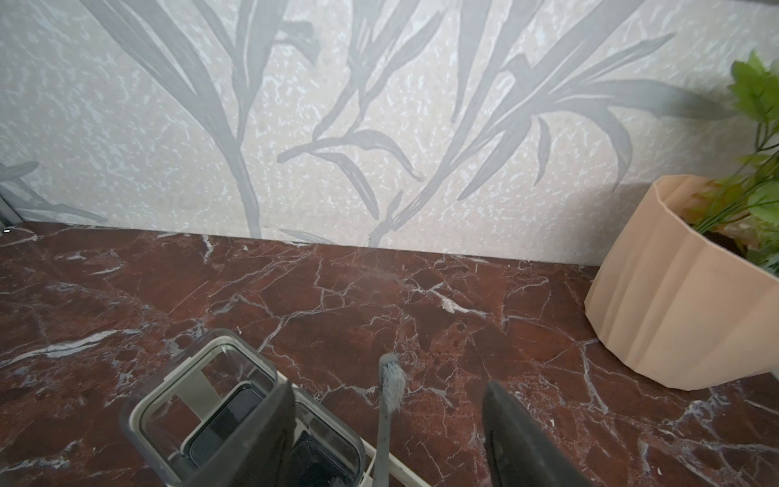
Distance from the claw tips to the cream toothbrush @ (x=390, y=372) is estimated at 1.6 inches.
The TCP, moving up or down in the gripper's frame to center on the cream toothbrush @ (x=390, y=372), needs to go 1.1 inches down.
